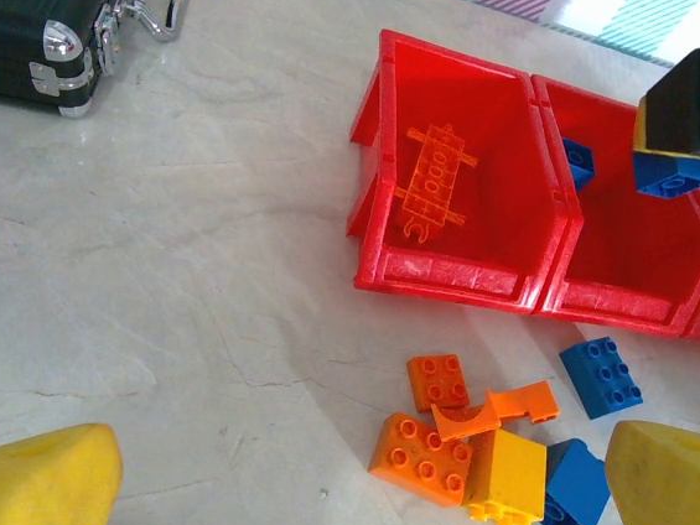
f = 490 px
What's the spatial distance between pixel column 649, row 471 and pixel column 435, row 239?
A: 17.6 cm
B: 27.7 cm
B: 27.7 cm
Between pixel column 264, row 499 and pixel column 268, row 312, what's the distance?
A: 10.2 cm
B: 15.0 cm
A: 10.2 cm
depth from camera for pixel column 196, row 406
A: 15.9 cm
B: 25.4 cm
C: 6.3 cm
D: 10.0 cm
B: 25.4 cm
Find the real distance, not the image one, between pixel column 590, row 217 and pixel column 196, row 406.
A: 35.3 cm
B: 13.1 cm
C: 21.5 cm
A: 35.3 cm
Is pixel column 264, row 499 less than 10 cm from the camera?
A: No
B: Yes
A: No
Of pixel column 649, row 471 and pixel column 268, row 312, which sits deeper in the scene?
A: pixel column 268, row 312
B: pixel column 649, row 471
A: pixel column 268, row 312
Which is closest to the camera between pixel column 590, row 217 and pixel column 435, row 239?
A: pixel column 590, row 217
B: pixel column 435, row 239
B: pixel column 435, row 239
